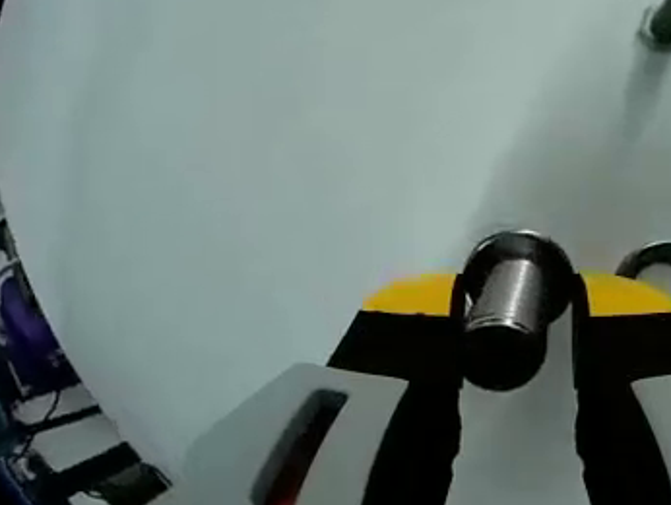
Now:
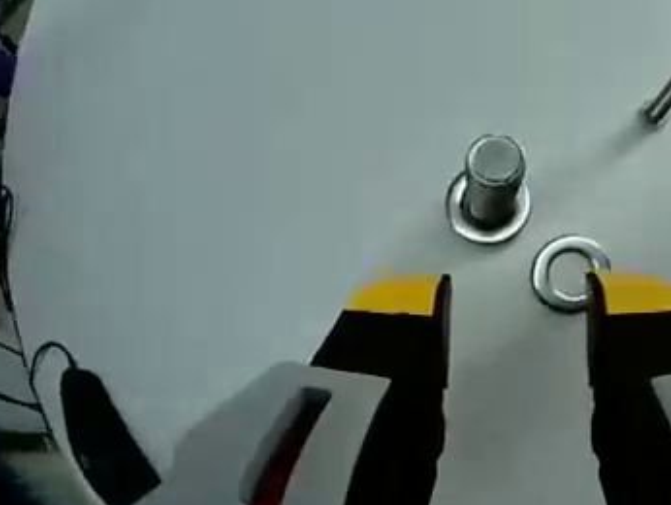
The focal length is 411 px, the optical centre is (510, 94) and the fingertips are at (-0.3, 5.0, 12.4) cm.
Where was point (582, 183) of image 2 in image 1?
[617, 166]
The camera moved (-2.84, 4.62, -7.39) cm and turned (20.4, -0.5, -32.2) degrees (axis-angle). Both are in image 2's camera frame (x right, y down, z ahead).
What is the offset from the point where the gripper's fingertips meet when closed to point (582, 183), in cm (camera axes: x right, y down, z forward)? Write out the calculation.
Match in image 1: (617, 166)
Lens distortion: small
Without the rotation = (617, 166) rotated by (-20.4, 0.5, 32.2) degrees = (530, 386)
Shift in y = 386 - 183 = 203 px
Pixels from centre = 386 - 94 = 292 px
Depth = (focal length · move down - pixels from centre · move ahead) / shift = (411 · 4.62 - 292 · (-7.39)) / 203 = (1898.82 - (-2157.88)) / 203 = 4056.7 / 203 = 20.0 cm
Right of the camera = (x - centre x) · depth / focal length = (582 - 510) · 20.0 / 411 = 3.5 cm
Down from the camera = (y - centre y) · depth / focal length = (183 - 94) · 20.0 / 411 = 4.3 cm
Offset = (right, down, depth) - fingertips = (3.5, 4.3, 20.0) - (-0.3, 5.0, 12.4) = (3.8, -0.7, 7.6) cm
Between the fingers? no
